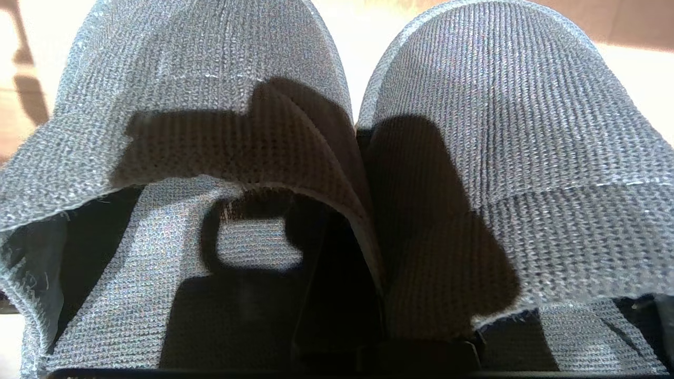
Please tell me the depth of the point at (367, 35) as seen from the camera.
About 40.6 centimeters.

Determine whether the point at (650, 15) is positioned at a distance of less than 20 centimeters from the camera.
No.

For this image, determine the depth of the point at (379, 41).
About 40.8 centimeters.

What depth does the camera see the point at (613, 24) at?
About 40.4 centimeters.

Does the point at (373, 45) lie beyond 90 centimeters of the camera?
No.

